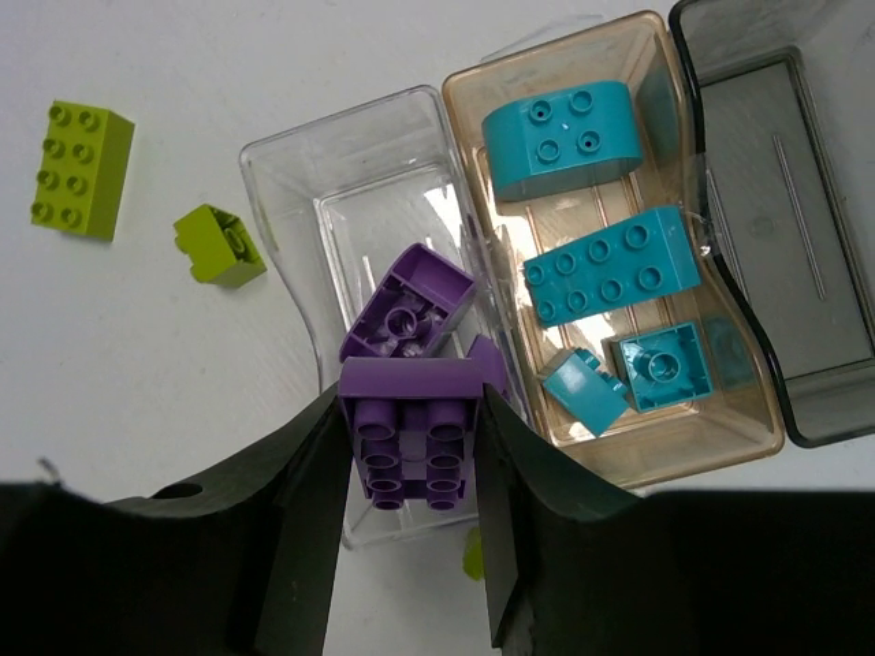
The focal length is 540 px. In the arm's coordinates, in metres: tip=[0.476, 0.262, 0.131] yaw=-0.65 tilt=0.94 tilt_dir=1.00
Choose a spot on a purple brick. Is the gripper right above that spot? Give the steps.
Purple brick: at (412, 402)
Spot straight below the gripper: (415, 395)
Error right in the picture ≈ 0.002 m
Error up in the picture ≈ 0.000 m
Picture right, in the arm's axes = (cos(yaw), sin(yaw)) = (cos(-0.65), sin(-0.65)) = (0.796, -0.605)
Picture up, in the arm's axes = (-sin(yaw), cos(yaw)) = (0.605, 0.796)
Move = error right · picture right + error up · picture up = 0.002 · (0.796, -0.605) + 0.000 · (0.605, 0.796) = (0.002, -0.001) m
New position = tip + move = (0.476, 0.262) + (0.002, -0.001) = (0.478, 0.261) m
Length of the move = √(0.002² + (-0.001)²) = 0.002 m
Lined up (within 0.02 m)? 0.002 < 0.02, so yes
